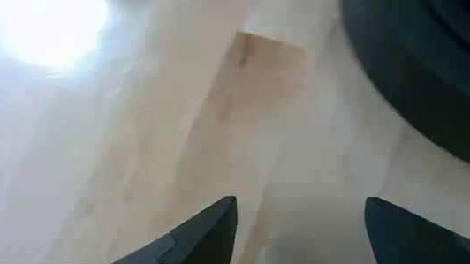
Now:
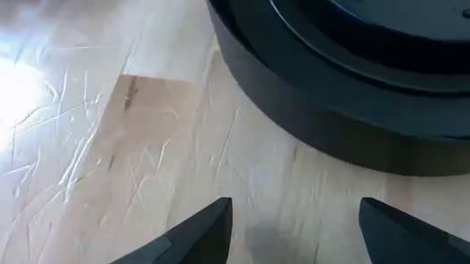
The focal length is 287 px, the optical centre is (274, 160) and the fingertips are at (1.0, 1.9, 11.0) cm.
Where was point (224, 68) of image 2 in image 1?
[341, 38]
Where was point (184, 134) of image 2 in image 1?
[292, 104]
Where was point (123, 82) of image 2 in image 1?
[239, 39]
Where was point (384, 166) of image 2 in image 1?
out of view
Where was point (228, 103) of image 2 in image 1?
[341, 76]
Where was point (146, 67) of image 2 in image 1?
[263, 26]
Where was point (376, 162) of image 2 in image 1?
out of view
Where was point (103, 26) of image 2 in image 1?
out of view
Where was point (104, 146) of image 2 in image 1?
[218, 102]
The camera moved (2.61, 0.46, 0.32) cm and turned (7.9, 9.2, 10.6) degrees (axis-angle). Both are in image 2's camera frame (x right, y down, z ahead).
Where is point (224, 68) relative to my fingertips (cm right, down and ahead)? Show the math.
Match in image 1: (341, 38)
Lens distortion: small
Without the rotation = (341, 38) rotated by (-7.9, -9.2, -10.6) degrees = (274, 79)
Shift in x = 274 - 224 = 50 px
Pixels from centre = 274 - 274 = 0 px
Depth = (focal length * move right - pixels from centre * move ahead) / shift = (287 * 2.61 - 0 * 0.32) / 50 = (749.07 - 0) / 50 = 749.07 / 50 = 15.0 cm
Right of the camera = (x - centre x) * depth / focal length = (224 - 274) * 15.0 / 287 = -2.6 cm
Down from the camera = (y - centre y) * depth / focal length = (68 - 160) * 15.0 / 287 = -4.8 cm
Offset = (right, down, depth) - fingertips = (-2.6, -4.8, 15.0) - (1.0, 1.9, 11.0) = (-3.6, -6.7, 4.0) cm
Would the fingertips close on that exact spot? no
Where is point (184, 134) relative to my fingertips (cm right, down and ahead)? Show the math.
Match in image 1: (292, 104)
Lens distortion: small
Without the rotation = (292, 104) rotated by (-7.9, -9.2, -10.6) degrees = (239, 146)
Shift in x = 239 - 184 = 55 px
Pixels from centre = 239 - 274 = -35 px
Depth = (focal length * move right - pixels from centre * move ahead) / shift = (287 * 2.61 - (-35) * 0.32) / 55 = (749.07 - (-11.2)) / 55 = 760.27 / 55 = 13.8 cm
Right of the camera = (x - centre x) * depth / focal length = (184 - 274) * 13.8 / 287 = -4.3 cm
Down from the camera = (y - centre y) * depth / focal length = (134 - 160) * 13.8 / 287 = -1.3 cm
Offset = (right, down, depth) - fingertips = (-4.3, -1.3, 13.8) - (1.0, 1.9, 11.0) = (-5.3, -3.2, 2.8) cm
Would the fingertips close on that exact spot? no
